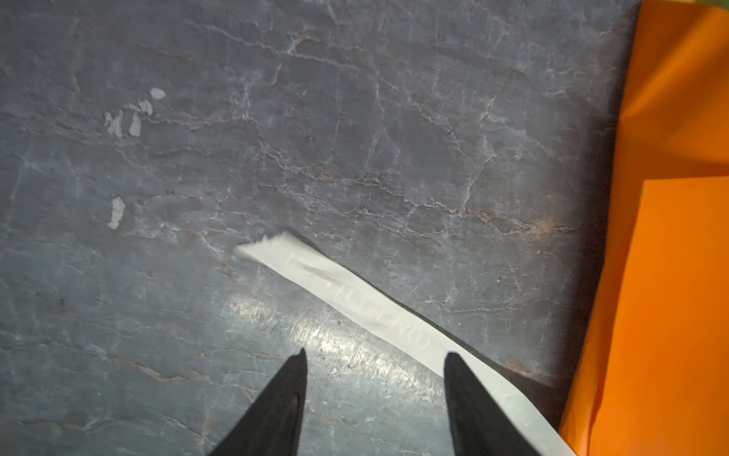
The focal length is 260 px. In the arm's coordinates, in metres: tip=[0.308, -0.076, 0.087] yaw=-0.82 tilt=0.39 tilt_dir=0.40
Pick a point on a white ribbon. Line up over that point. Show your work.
White ribbon: at (346, 295)
Spot straight below the gripper: (349, 293)
Gap right in the picture ≈ -0.002 m
Gap up in the picture ≈ -0.002 m
Picture right, in the arm's axes = (cos(yaw), sin(yaw)) = (cos(-0.82), sin(-0.82)) = (0.682, -0.731)
Picture up, in the arm's axes = (-sin(yaw), cos(yaw)) = (0.731, 0.682)
Move = gap right × picture right + gap up × picture up = -0.002 × (0.682, -0.731) + (-0.002) × (0.731, 0.682) = (-0.003, 0.000) m
Goal = tip + move = (0.308, -0.076) + (-0.003, 0.000) = (0.305, -0.076) m
Length of the move = √((-0.003)² + 0.000²) = 0.003 m
Lined up already (within 0.02 m)? 0.003 < 0.02, so yes
